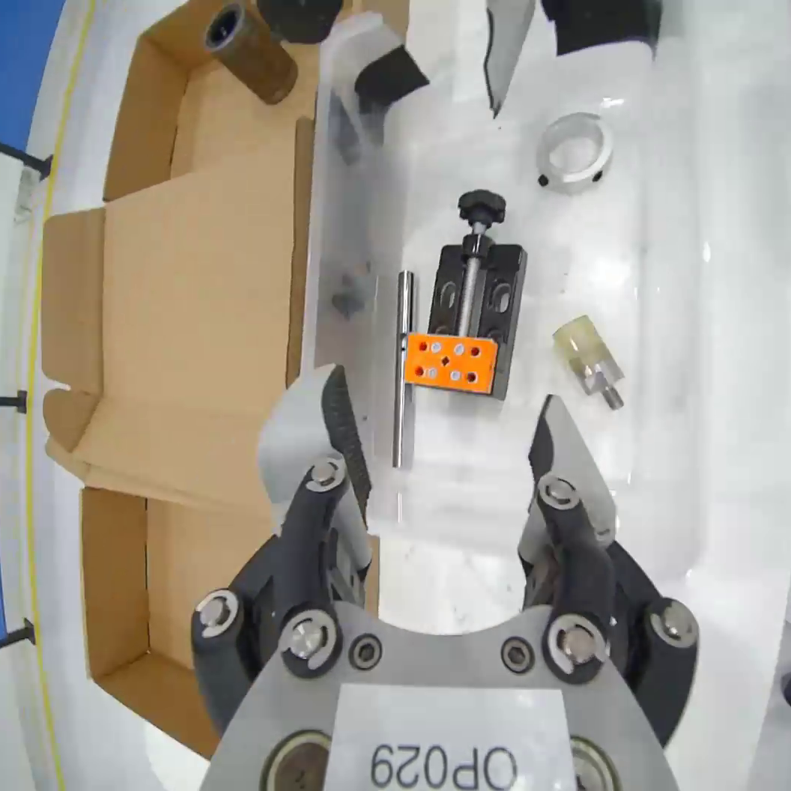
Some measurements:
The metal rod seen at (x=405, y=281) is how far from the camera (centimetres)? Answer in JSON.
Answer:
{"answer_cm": 27.6}
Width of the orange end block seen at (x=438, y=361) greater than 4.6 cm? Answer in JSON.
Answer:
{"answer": false}
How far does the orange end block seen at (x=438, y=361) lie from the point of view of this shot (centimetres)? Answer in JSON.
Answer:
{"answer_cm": 22.3}
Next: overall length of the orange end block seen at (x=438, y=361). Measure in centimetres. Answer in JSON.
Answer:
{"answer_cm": 5.6}
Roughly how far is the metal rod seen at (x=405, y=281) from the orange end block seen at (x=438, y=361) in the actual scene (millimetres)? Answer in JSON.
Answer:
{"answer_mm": 89}
